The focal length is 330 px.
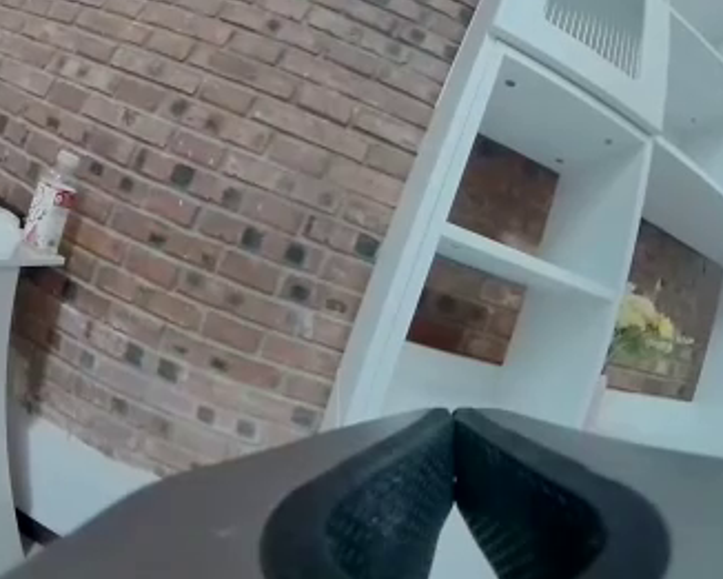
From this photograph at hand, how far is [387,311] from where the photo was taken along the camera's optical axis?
13.34 inches

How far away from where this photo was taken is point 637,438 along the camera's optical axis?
625 millimetres

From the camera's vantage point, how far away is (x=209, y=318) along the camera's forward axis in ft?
2.088

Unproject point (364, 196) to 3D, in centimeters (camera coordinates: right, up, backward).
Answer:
(0.2, 17.6, -62.7)

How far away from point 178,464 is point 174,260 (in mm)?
413

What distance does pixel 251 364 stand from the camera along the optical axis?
0.651 metres

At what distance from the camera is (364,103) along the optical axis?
605mm

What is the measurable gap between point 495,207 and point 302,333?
0.461 meters

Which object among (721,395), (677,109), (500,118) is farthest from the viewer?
(721,395)

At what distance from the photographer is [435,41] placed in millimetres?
593

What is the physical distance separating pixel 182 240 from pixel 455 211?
0.525 metres

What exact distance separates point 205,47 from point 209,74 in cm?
6.5

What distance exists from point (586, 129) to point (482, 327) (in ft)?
1.426

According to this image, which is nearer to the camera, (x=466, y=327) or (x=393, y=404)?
(x=393, y=404)

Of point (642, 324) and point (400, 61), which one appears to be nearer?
point (642, 324)

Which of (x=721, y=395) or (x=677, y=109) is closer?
(x=677, y=109)

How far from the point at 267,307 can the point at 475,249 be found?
1.388ft

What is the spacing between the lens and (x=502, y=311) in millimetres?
666

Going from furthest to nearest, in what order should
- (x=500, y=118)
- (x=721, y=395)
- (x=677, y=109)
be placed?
(x=721, y=395) → (x=677, y=109) → (x=500, y=118)

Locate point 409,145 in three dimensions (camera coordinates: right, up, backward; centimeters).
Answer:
(8.6, 28.5, -62.0)

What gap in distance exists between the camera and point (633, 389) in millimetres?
722

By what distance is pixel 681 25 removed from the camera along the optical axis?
1.029 ft

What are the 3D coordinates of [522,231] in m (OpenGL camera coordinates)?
(0.341, 0.120, -0.649)
